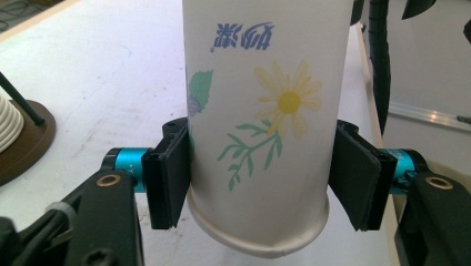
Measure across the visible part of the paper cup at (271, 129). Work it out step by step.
True size ≈ 5.1 cm
Edges: (190, 129), (334, 129)
Apparent size = 334 - 190 = 144 px
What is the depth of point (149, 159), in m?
0.076
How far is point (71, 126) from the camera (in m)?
0.240
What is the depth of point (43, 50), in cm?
33.5
